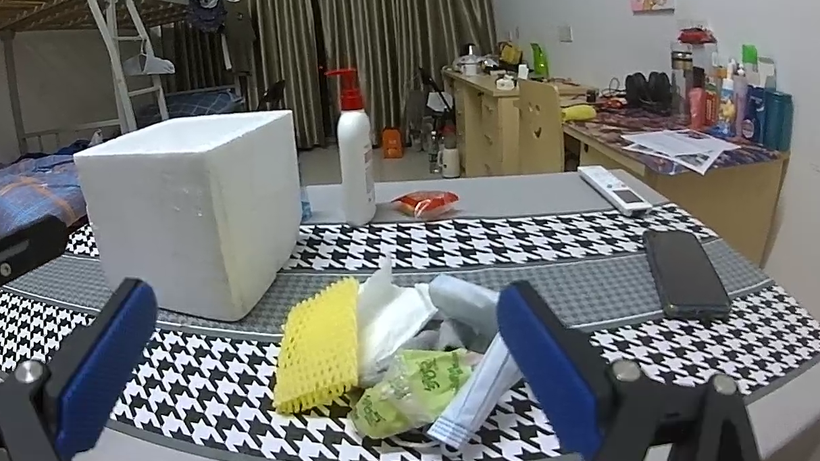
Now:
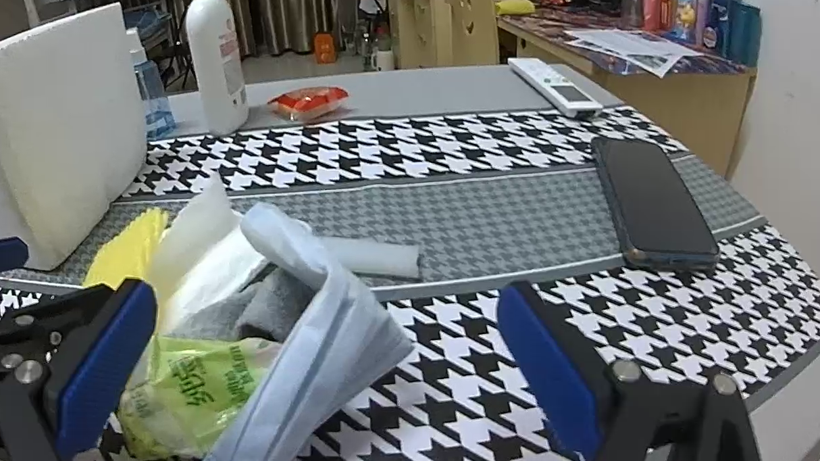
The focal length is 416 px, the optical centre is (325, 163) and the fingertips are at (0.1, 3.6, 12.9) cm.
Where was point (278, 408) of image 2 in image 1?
[489, 380]
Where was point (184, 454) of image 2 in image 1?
[413, 426]
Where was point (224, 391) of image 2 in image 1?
[446, 379]
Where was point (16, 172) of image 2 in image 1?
[227, 240]
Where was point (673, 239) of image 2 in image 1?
[698, 297]
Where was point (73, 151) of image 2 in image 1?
[261, 228]
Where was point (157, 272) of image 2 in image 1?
[357, 321]
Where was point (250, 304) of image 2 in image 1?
[441, 336]
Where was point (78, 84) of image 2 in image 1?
[267, 175]
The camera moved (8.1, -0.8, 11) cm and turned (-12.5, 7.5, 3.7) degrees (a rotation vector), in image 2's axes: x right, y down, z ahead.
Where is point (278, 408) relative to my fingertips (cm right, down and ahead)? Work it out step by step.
Same point in image 1: (489, 380)
Lens distortion: too large to triangulate
Estimated depth ≈ 11.0 cm
Right of the camera ≈ -1.4 cm
Down from the camera ≈ 7.4 cm
Offset = (right, down, depth) - fingertips = (-1.4, 7.4, 11.0) - (0.1, 3.6, 12.9) = (-1.5, 3.8, -1.9) cm
Is that point where the fingertips would close? no
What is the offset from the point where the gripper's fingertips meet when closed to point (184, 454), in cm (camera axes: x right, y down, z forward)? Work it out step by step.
Same point in image 1: (413, 426)
Lens distortion: too large to triangulate
Estimated depth ≈ 11.1 cm
Right of the camera ≈ -4.9 cm
Down from the camera ≈ 10.0 cm
Offset = (right, down, depth) - fingertips = (-4.9, 10.0, 11.1) - (0.1, 3.6, 12.9) = (-5.0, 6.4, -1.8) cm
Is that point where the fingertips would close? no
